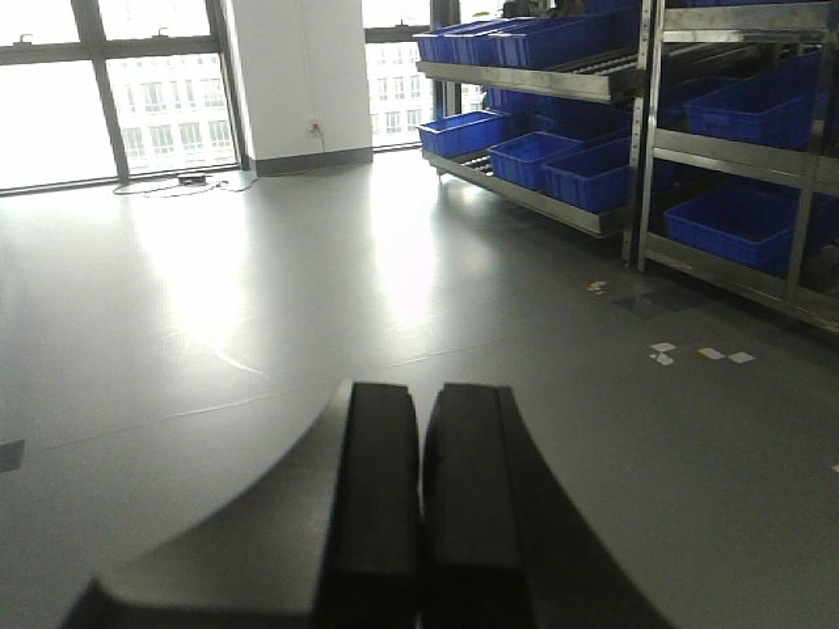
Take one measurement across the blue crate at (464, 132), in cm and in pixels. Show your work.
Physical size: about 51.9 cm
Edges: (422, 143), (510, 122)
Size in the image = sqrt((510 - 422)^2 + (143 - 122)^2) = 90 px
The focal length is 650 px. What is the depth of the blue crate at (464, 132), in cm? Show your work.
Depth = focal length * physical size / size in the image = 650 * 51.9 / 90 = 374.8 cm
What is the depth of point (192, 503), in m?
1.439
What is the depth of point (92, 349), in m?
2.159
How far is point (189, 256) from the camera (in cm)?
297.6
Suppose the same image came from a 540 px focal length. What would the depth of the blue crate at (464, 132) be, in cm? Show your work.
Depth = focal length * physical size / size in the image = 540 * 51.9 / 90 = 311.4 cm
